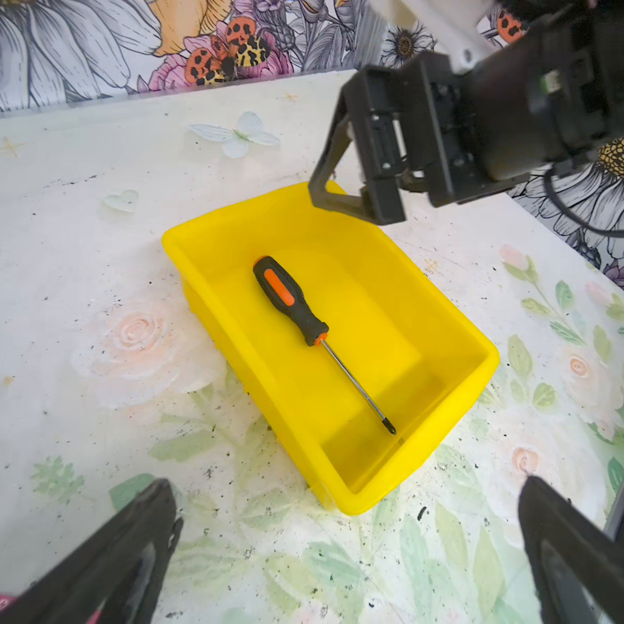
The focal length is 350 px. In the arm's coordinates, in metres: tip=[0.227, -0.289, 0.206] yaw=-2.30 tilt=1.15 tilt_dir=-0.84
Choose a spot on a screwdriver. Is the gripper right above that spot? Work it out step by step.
Screwdriver: at (291, 299)
Spot straight below the gripper: (279, 562)
Gap right in the image ≈ -0.013 m (measured parallel to the ground, though from here the point appears right of the landing spot)
Gap up in the image ≈ 0.184 m
Image right, in the arm's axes = (cos(yaw), sin(yaw)) = (cos(-2.30), sin(-2.30)) = (-0.666, -0.746)
Image up, in the arm's axes = (-sin(yaw), cos(yaw)) = (0.746, -0.666)
Move = gap right × image right + gap up × image up = -0.013 × (-0.666, -0.746) + 0.184 × (0.746, -0.666) = (0.146, -0.113) m
Goal = tip + move = (0.227, -0.289) + (0.146, -0.113) = (0.373, -0.402) m
Length of the move = √(0.146² + (-0.113)²) = 0.185 m
Lined up (within 0.02 m)? 0.185 ≥ 0.02, so no
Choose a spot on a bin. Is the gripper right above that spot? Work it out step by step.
Bin: at (402, 334)
Spot straight below the gripper: (279, 562)
Gap right in the image ≈ 0.105 m
Gap up in the image ≈ 0.183 m
Image right, in the arm's axes = (cos(yaw), sin(yaw)) = (cos(-2.30), sin(-2.30)) = (-0.666, -0.746)
Image up, in the arm's axes = (-sin(yaw), cos(yaw)) = (0.746, -0.666)
Move = gap right × image right + gap up × image up = 0.105 × (-0.666, -0.746) + 0.183 × (0.746, -0.666) = (0.067, -0.200) m
Goal = tip + move = (0.227, -0.289) + (0.067, -0.200) = (0.294, -0.489) m
Length of the move = √(0.067² + (-0.200)²) = 0.211 m
Lined up (within 0.02 m)? 0.211 ≥ 0.02, so no
